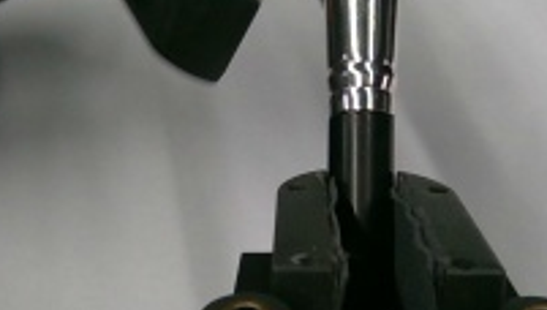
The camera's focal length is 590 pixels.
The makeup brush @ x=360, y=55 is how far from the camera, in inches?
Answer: 3.5 in.
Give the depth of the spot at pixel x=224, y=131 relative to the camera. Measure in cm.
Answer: 26.5 cm.
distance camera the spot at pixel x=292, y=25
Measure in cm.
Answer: 30.0 cm.
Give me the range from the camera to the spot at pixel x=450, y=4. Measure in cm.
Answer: 29.5 cm.
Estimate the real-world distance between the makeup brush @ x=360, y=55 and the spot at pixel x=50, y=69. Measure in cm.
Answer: 25.3 cm.
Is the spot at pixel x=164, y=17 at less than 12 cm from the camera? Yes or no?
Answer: Yes.
